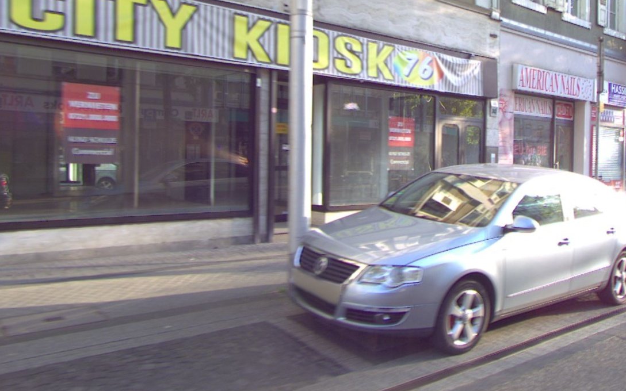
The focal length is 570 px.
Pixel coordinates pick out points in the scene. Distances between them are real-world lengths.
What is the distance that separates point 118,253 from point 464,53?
7.73 m

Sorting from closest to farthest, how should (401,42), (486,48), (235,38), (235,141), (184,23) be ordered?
(184,23) < (235,38) < (235,141) < (401,42) < (486,48)

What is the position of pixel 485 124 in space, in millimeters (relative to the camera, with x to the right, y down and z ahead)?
(3836, -1523, 12416)

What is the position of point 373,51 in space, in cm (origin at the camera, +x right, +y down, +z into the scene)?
(109, -248, 1004)

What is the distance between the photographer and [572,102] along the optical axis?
50.7 ft

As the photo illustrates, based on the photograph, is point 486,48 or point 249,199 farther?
point 486,48

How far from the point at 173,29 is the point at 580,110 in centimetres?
1212

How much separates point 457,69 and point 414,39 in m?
1.41

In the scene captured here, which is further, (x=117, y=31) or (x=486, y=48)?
(x=486, y=48)

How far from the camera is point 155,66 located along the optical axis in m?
9.14

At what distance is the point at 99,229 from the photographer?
764cm

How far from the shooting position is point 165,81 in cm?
1390

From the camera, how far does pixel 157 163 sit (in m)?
13.9

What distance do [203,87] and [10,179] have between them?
4.94m

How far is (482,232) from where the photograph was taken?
15.8 ft

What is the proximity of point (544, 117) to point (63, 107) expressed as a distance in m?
11.8

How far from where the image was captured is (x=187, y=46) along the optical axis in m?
8.03

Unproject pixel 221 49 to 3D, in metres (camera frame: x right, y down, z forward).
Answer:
(-1.33, -2.06, 8.35)

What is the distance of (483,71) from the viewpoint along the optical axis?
1193cm

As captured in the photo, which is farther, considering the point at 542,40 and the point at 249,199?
the point at 542,40

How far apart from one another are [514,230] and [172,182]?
34.9 feet

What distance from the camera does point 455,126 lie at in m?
13.1

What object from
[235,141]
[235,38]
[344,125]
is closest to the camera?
[235,38]
